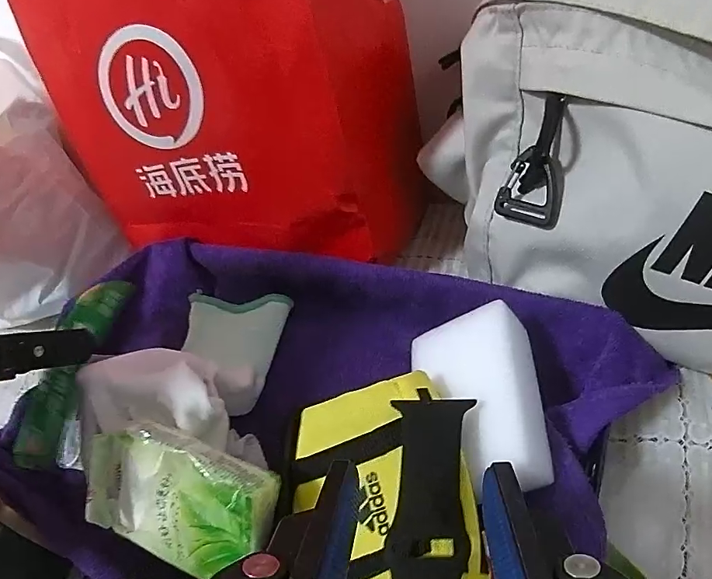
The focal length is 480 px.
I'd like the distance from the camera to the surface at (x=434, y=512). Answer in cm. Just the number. 14.5
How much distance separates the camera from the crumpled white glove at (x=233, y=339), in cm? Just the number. 28.1
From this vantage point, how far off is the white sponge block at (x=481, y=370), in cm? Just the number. 18.5
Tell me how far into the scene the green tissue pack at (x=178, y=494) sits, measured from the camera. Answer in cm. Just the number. 16.7
